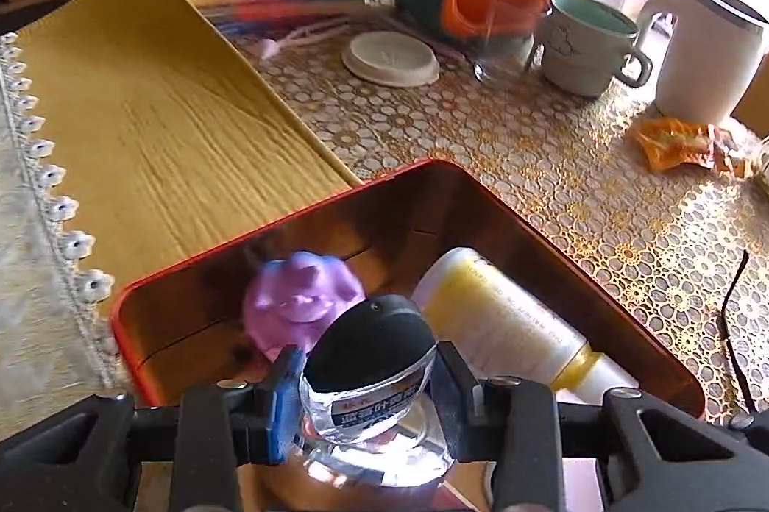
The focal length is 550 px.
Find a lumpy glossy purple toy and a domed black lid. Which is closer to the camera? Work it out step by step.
Lumpy glossy purple toy: pixel (302, 300), depth ≈ 21.2 cm
Domed black lid: pixel (370, 372), depth ≈ 12.8 cm
Compare the depths: 12.8 < 21.2
Closer: domed black lid
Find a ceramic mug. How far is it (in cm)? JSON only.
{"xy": [589, 44], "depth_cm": 42.9}
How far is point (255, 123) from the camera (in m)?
0.381
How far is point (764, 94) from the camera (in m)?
0.745
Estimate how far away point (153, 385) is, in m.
0.229
